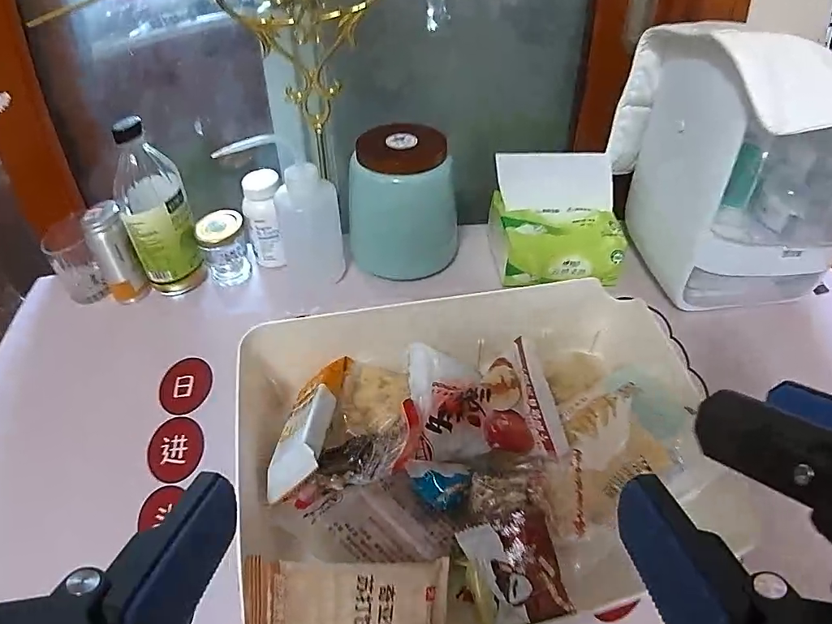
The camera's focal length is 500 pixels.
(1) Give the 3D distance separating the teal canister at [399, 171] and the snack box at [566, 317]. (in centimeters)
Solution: 19.0 centimeters
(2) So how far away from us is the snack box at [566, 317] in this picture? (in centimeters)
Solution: 40.8 centimeters
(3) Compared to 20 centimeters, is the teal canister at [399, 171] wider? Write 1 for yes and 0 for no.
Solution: 0
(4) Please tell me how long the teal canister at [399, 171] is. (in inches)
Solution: 6.1 inches
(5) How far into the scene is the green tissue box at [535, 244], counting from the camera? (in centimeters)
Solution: 45.9 centimeters
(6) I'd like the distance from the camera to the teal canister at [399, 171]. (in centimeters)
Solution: 41.7 centimeters
